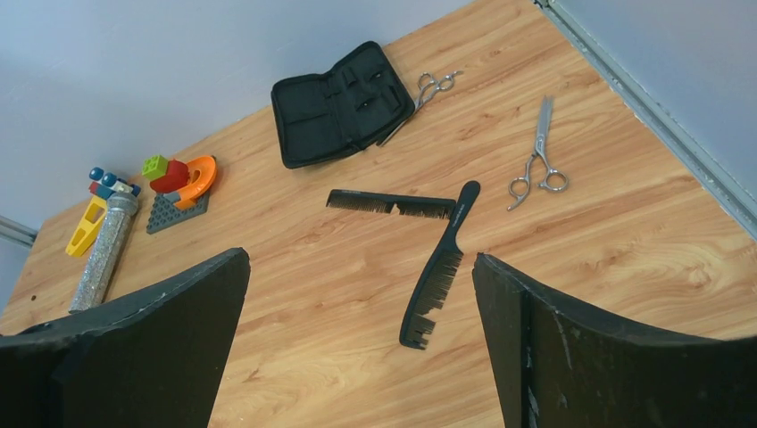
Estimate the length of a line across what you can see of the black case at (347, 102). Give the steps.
Actual span ≈ 20.5 cm
Edges: (278, 135), (399, 79)
Span in pixels = √((399 - 278)² + (135 - 79)²) = 133 px
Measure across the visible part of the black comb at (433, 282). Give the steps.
Actual span ≈ 20.2 cm
Edges: (408, 346), (475, 182)
Span in pixels = √((475 - 408)² + (346 - 182)²) = 177 px
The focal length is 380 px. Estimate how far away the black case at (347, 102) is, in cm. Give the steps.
Distance = focal length · actual span / span in pixels = 380 · 20.5 / 133 = 58.6 cm
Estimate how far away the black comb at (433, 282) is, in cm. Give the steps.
Distance = focal length · actual span / span in pixels = 380 · 20.2 / 177 = 43.4 cm
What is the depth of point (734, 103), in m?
0.327
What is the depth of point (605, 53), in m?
0.485
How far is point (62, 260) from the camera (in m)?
0.750
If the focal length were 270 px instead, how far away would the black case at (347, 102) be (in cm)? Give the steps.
Distance = focal length · actual span / span in pixels = 270 · 20.5 / 133 = 41.6 cm
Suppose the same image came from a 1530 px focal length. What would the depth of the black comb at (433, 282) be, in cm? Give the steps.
Distance = focal length · actual span / span in pixels = 1530 · 20.2 / 177 = 174.6 cm
